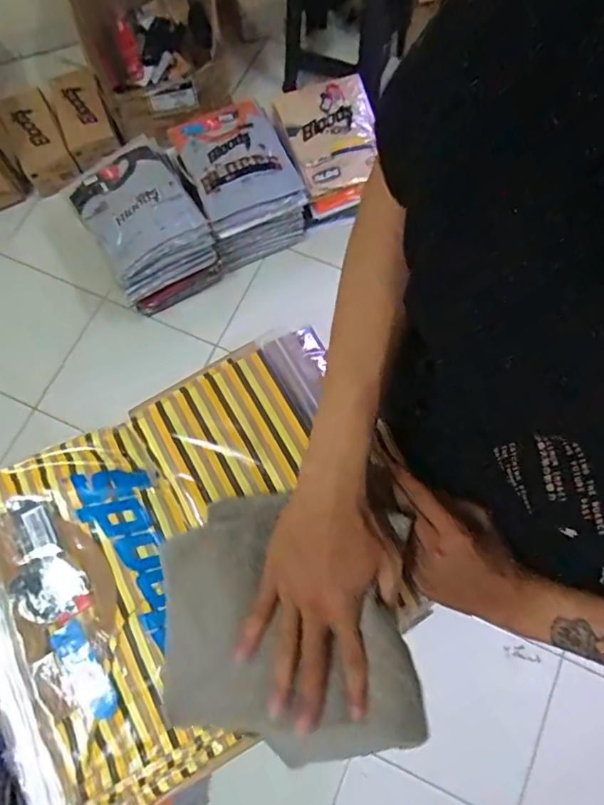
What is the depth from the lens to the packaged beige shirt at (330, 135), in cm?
152.8
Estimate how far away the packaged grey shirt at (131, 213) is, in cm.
142.3
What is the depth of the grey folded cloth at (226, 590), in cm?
42.2
